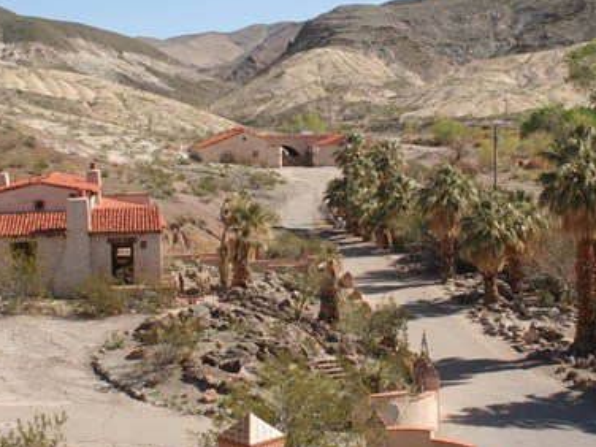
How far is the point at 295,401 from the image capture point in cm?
1962

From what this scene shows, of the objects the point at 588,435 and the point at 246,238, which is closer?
the point at 588,435

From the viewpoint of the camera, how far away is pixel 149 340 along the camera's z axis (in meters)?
28.4

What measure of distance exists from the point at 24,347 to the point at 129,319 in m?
4.59

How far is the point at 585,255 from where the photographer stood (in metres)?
32.3

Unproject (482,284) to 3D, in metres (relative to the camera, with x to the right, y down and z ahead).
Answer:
(7.88, 2.60, 44.00)

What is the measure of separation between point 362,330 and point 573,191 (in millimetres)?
7815

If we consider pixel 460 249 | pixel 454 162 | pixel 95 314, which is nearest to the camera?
pixel 95 314

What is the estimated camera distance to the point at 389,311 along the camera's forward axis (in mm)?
33355

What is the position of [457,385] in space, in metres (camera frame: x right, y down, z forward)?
(4.62, 4.71, 29.90)

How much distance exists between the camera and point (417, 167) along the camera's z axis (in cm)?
7888

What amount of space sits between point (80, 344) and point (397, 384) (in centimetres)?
948

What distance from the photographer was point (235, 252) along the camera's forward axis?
36.8 m

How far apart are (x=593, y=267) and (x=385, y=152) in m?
29.3

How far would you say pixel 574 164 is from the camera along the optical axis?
105 feet

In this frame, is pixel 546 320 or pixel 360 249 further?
pixel 360 249

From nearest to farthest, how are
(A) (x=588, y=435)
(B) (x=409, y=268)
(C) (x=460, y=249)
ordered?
(A) (x=588, y=435)
(C) (x=460, y=249)
(B) (x=409, y=268)

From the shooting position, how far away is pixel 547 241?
41575 millimetres

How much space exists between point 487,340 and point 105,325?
12976 mm

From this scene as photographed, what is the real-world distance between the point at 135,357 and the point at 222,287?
9743 mm

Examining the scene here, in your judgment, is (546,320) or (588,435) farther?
(546,320)

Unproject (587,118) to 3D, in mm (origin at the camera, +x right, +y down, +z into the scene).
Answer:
(18433, -6716, 65546)

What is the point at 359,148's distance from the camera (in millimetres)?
64488
